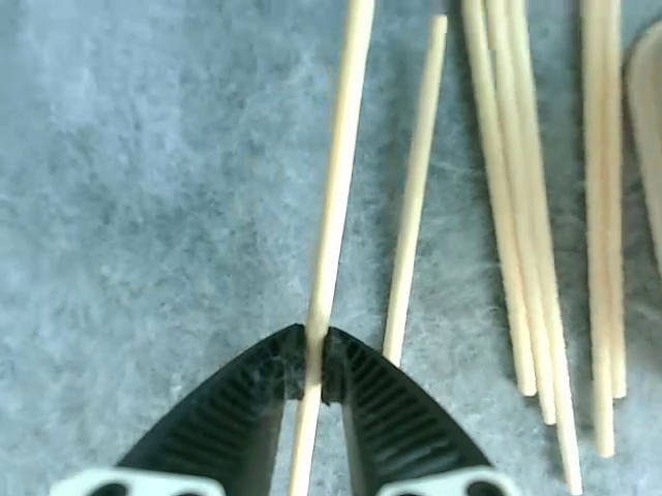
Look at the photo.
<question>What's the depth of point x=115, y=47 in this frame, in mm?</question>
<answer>about 122 mm</answer>
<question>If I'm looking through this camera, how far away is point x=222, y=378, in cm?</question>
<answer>about 10.0 cm</answer>
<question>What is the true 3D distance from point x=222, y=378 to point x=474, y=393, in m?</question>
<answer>about 0.092 m</answer>
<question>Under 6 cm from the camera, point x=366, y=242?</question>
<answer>no</answer>
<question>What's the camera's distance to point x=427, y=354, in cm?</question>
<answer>about 15.1 cm</answer>
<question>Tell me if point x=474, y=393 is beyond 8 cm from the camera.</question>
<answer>yes</answer>
